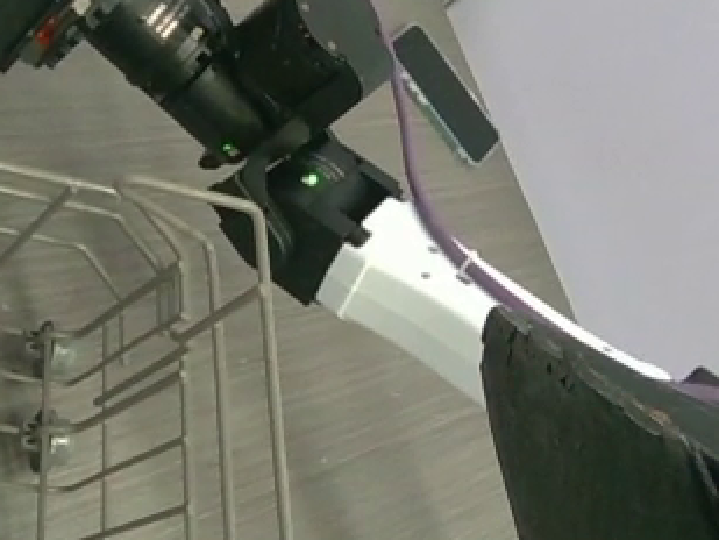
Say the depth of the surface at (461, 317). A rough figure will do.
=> 0.47 metres
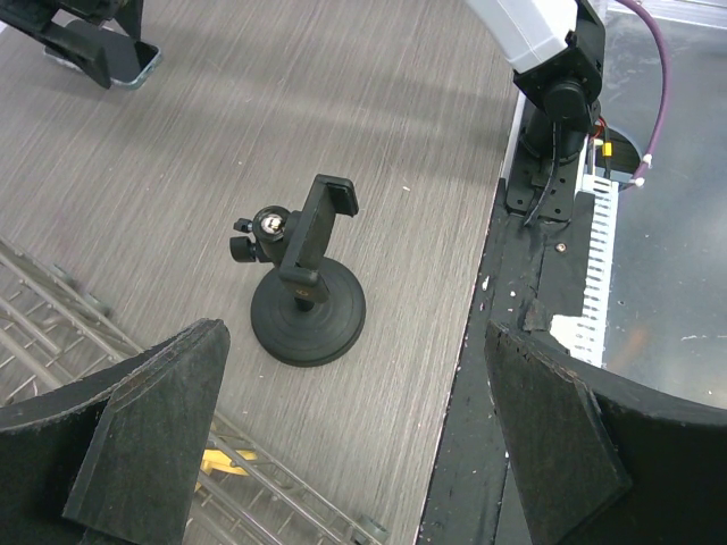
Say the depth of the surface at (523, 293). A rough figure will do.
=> 0.44 metres
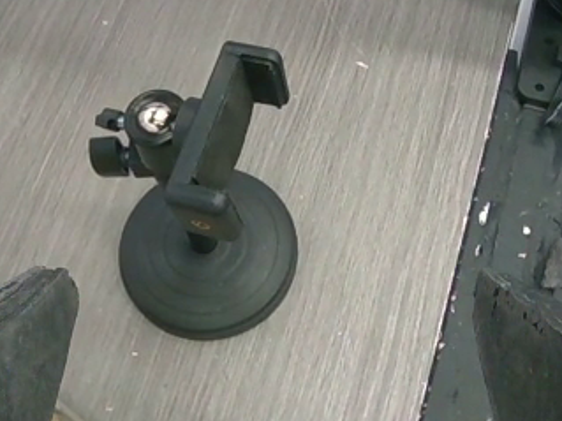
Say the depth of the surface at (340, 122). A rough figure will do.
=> 0.48 metres
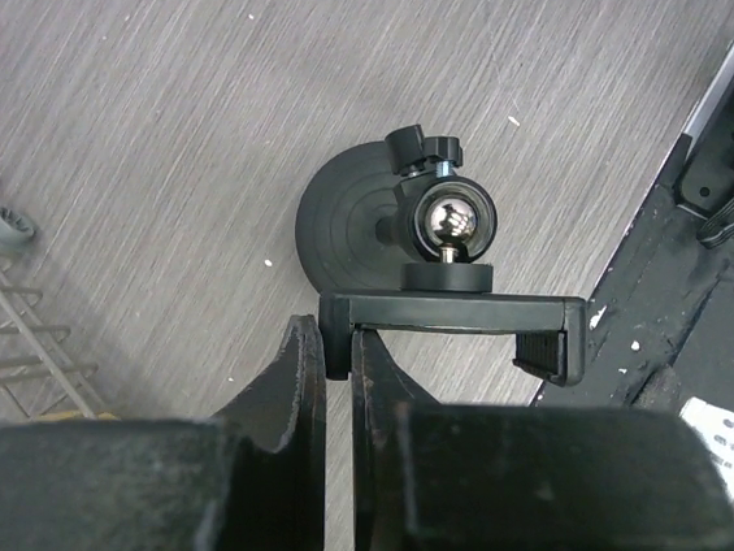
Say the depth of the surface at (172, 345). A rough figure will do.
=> 0.34 metres
